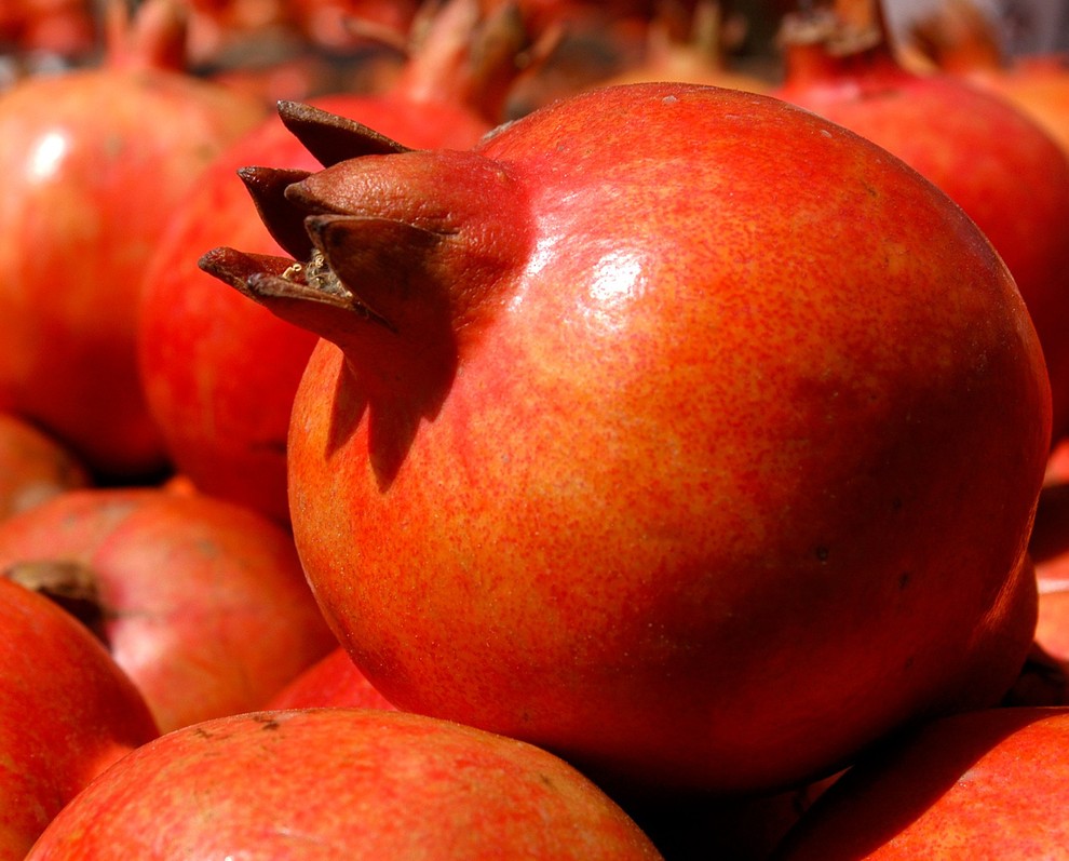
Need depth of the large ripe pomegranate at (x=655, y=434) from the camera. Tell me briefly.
The camera is 25.1 cm from the large ripe pomegranate at (x=655, y=434).
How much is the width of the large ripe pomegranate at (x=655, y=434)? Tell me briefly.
Best guess: 9.1 cm.
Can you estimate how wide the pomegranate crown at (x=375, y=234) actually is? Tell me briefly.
I'd put it at 2.9 cm.
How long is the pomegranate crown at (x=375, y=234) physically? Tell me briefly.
around 4.3 cm
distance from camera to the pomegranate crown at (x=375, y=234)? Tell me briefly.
Roughly 25.3 cm from the viewpoint.
